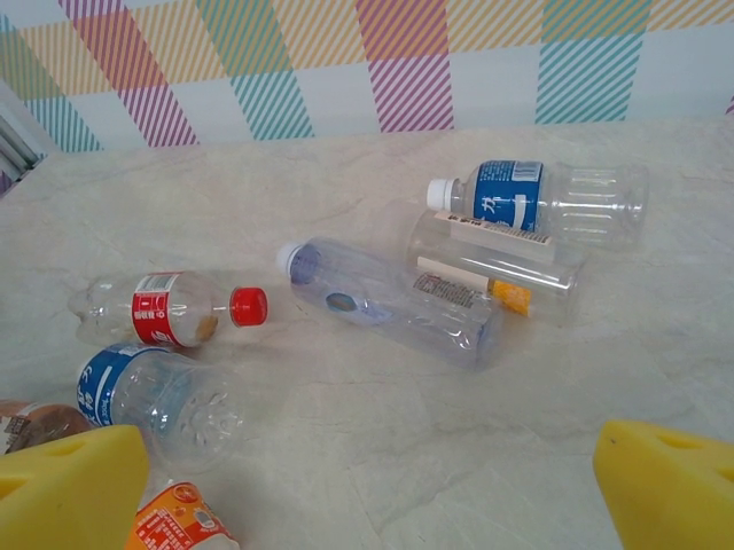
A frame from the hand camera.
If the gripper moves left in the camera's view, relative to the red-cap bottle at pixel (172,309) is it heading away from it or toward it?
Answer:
toward it
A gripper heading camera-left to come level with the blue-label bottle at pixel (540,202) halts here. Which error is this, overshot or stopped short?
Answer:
overshot
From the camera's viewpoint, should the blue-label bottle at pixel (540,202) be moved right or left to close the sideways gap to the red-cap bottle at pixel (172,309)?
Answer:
left
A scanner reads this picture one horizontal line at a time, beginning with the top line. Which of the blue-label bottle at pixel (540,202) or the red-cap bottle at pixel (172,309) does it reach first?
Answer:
the blue-label bottle
